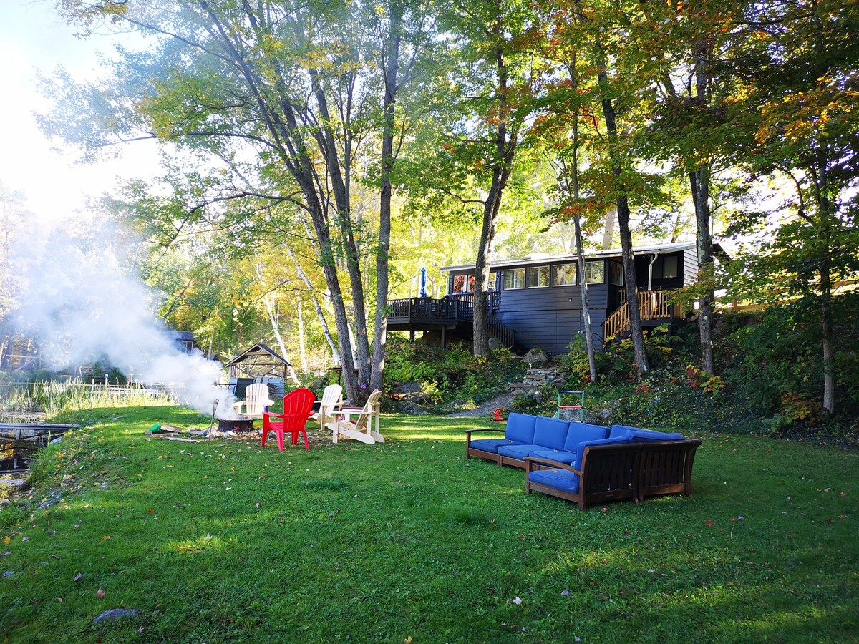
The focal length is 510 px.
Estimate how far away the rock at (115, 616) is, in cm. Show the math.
Edges: (92, 620), (138, 612)
Real span ≈ 28.7 cm
Apparent span = √((138 - 92)² + (620 - 612)²) = 47 px
Depth = focal length × real span / apparent span = 510 × 28.7 / 47 = 311.4 cm
